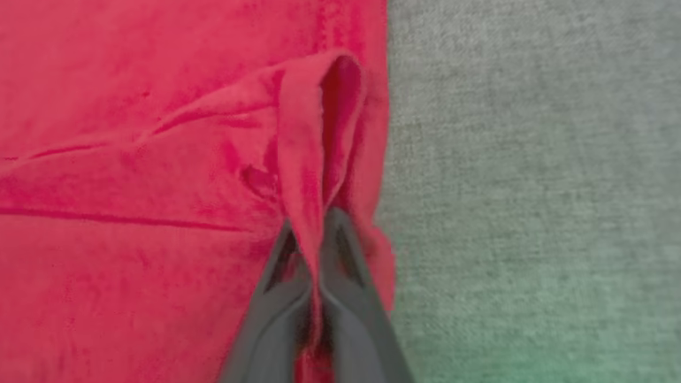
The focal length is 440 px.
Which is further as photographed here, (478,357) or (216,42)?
(216,42)

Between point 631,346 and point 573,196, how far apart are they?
0.030m

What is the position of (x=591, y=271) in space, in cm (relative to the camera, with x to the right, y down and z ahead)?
(5.0, 1.6, 9.3)

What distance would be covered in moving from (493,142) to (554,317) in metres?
0.039

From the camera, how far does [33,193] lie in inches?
4.49

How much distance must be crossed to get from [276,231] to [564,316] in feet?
0.201

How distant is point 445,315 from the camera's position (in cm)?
9.5

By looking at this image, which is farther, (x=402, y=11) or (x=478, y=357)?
(x=402, y=11)

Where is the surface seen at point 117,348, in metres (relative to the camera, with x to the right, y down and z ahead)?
(-0.051, 0.036, 0.099)

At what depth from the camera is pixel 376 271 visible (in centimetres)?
9.5

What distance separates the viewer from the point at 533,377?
0.294ft

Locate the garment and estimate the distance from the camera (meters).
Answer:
(49, 95), 0.125 meters

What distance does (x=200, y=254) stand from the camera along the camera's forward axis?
102 millimetres

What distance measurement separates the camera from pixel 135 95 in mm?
119

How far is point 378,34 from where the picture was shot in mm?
114

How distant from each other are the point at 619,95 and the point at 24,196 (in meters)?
0.155

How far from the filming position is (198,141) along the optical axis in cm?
10.7
